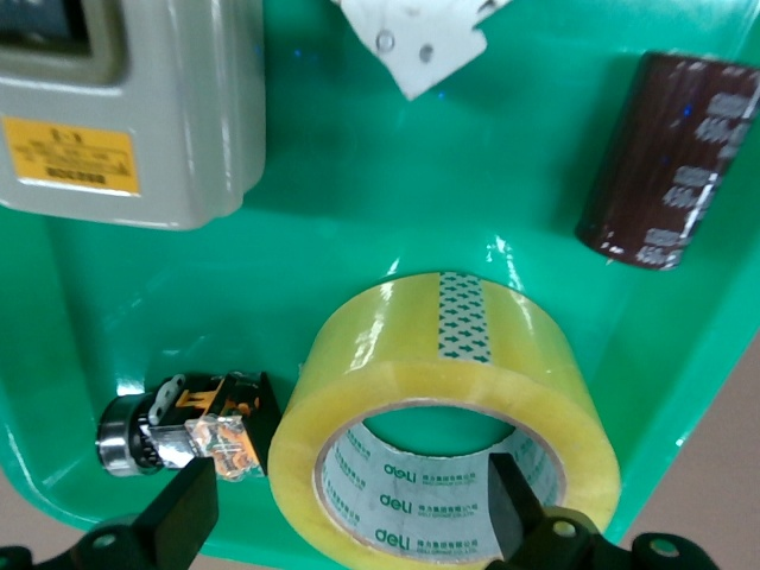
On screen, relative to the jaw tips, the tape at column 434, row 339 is higher.
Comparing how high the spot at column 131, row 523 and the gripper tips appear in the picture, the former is lower.
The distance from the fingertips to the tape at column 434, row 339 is 6.5 cm.
